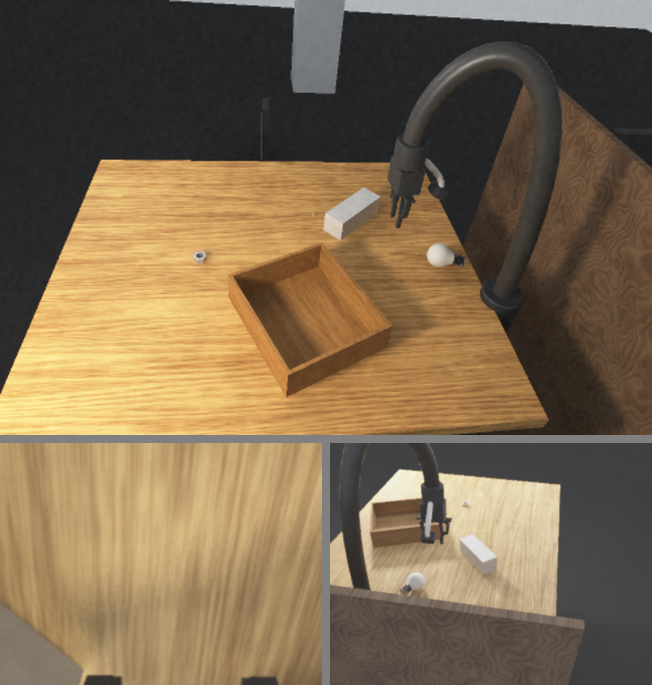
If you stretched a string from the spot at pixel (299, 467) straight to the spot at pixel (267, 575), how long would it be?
About 6 centimetres.
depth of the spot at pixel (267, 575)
About 20 centimetres.
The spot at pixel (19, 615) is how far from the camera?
About 22 centimetres.
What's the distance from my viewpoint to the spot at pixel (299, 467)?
About 17 centimetres.
